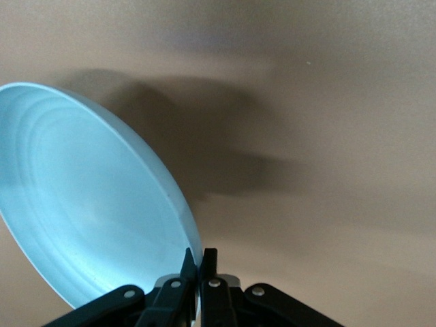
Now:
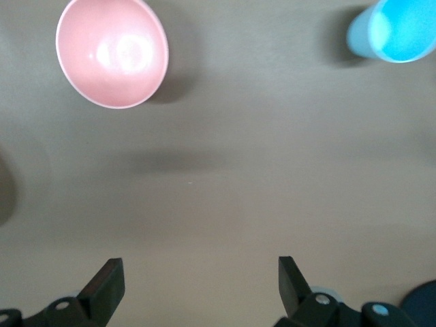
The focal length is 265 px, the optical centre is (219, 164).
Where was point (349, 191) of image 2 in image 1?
[309, 184]
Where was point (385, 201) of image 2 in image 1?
[389, 224]
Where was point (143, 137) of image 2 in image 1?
out of view
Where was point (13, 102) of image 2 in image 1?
out of view
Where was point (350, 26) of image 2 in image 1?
out of view
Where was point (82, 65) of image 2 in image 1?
out of view
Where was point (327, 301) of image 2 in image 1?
on the gripper
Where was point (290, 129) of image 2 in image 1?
[179, 15]
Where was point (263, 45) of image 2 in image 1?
out of view
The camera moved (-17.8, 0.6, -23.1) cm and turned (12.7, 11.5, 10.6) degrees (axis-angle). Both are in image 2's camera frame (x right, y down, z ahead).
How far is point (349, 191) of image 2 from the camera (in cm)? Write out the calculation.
Match in image 1: (309, 184)
Lens distortion: small
Corrected for the turn = (309, 184) rotated by (-12.7, -11.5, -10.6) degrees = (262, 230)
Shift in x = 262 − 349 = -87 px
Pixels from centre = 262 − 219 = 43 px
Depth = (focal length × move right − pixels from centre × move ahead) / shift = (265 × (-17.8) − 43 × (-23.1)) / (-87) = (-4717 − (-993.3)) / (-87) = -3723.7 / (-87) = 42.8 cm
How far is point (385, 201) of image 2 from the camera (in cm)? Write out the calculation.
Match in image 1: (389, 224)
Lens distortion: small
Corrected for the turn = (389, 224) rotated by (-12.7, -11.5, -10.6) degrees = (342, 252)
Shift in y = 252 − 201 = 51 px
Pixels from centre = 252 − 164 = 88 px
Depth = (focal length × move down − pixels from centre × move ahead) / shift = (265 × 0.6 − 88 × (-23.1)) / 51 = (159 − (-2032.8)) / 51 = 2191.8 / 51 = 43.0 cm
